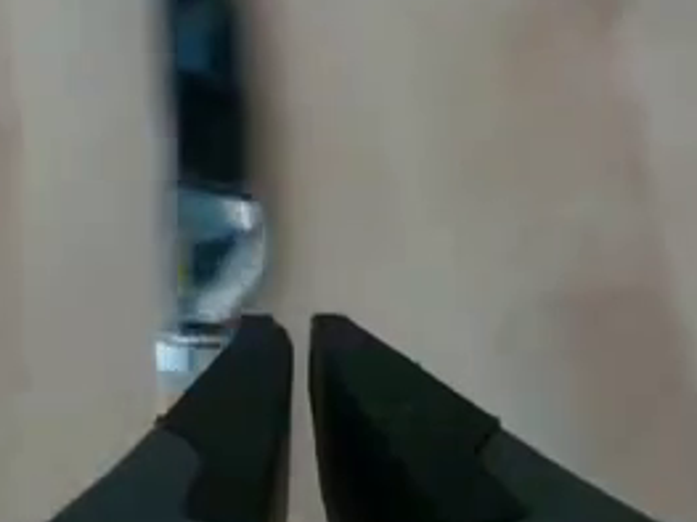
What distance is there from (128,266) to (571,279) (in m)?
0.09

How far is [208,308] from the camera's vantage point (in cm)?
17.3

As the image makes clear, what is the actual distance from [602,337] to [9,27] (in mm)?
143

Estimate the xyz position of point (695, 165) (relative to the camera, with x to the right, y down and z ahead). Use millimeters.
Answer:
(72, -20, 191)

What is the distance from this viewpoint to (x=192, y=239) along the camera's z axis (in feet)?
0.58

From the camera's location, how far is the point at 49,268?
0.17 meters

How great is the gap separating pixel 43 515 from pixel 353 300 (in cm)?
7.4

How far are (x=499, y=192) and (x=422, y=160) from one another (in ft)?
0.06

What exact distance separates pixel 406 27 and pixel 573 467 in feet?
0.32

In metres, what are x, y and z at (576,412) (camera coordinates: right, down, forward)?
(0.043, 0.029, 0.177)

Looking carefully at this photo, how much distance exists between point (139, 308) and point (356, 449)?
100 millimetres

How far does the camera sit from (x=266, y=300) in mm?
175

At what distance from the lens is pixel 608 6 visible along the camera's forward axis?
197 mm

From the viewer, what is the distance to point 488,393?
6.93 inches

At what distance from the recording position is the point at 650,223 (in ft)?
0.61

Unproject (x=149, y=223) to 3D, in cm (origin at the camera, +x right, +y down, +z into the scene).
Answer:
(-4.2, -0.8, 17.6)

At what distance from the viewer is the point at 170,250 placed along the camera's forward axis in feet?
0.57

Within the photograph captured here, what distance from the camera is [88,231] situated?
0.17 meters
